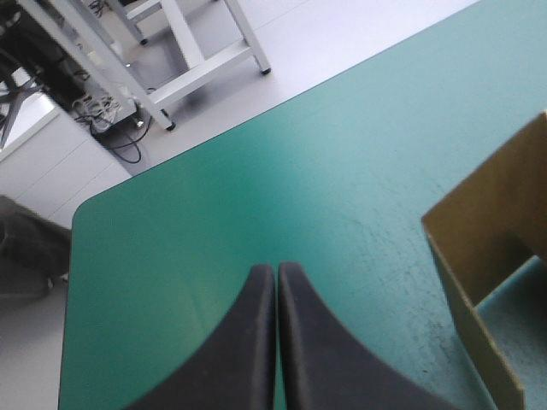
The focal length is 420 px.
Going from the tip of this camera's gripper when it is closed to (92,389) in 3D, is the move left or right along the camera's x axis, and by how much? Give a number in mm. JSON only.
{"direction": "left", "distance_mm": 193}

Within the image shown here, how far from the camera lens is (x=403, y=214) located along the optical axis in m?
0.462

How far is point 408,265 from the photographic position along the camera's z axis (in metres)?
0.427

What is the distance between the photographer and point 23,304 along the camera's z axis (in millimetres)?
1832

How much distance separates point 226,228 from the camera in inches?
21.07

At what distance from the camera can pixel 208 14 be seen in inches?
101.51

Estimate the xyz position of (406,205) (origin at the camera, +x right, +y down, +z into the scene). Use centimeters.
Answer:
(15.0, 2.4, 46.7)

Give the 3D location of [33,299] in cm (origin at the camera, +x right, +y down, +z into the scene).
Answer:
(-101.2, 49.5, 182.8)

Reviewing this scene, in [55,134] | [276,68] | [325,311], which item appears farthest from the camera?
[276,68]

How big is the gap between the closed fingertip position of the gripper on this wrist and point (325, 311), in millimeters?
32

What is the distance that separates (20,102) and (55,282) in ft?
2.610

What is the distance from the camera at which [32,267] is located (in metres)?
1.472

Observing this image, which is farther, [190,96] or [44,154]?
[190,96]

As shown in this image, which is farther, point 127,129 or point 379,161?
point 127,129

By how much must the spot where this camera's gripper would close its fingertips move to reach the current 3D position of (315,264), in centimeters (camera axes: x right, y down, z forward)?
(4.8, 5.7, 34.3)

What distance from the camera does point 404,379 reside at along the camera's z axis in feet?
0.216

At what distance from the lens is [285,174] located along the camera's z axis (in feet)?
1.819

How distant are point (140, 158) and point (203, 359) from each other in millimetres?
1992

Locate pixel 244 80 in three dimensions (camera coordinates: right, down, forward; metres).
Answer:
(-0.122, -0.495, 2.023)

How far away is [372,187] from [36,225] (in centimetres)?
127.3

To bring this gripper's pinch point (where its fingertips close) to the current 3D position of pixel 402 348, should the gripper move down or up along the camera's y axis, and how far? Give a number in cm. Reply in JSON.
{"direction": "down", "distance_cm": 11.7}

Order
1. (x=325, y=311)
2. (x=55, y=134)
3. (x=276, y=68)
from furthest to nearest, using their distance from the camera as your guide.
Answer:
1. (x=276, y=68)
2. (x=55, y=134)
3. (x=325, y=311)

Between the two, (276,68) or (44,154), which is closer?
(44,154)

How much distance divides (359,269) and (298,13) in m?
2.010

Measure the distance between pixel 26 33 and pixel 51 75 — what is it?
211 millimetres

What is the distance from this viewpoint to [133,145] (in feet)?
6.723

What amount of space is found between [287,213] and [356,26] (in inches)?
65.49
